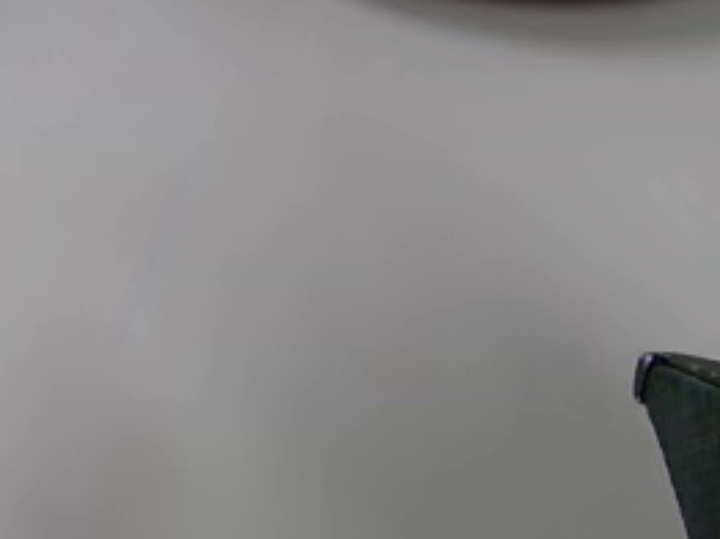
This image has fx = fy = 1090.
I want to know how far the surface at 116,518 is from the camera.
A: 15.0 centimetres
B: 9.8 centimetres
Answer:
A
Between the surface at 413,9 and the surface at 127,510, what's the distance?
A: 55.0 centimetres
B: 12.6 centimetres
C: 26.3 centimetres
Answer:
B
depth check: the surface at 127,510 vs the surface at 413,9, which is farther
A: the surface at 413,9
B: the surface at 127,510
Answer:
A
How far does the surface at 254,477 lie from the point of view of this shot?
A: 15.8 centimetres
B: 7.3 centimetres
Answer:
A
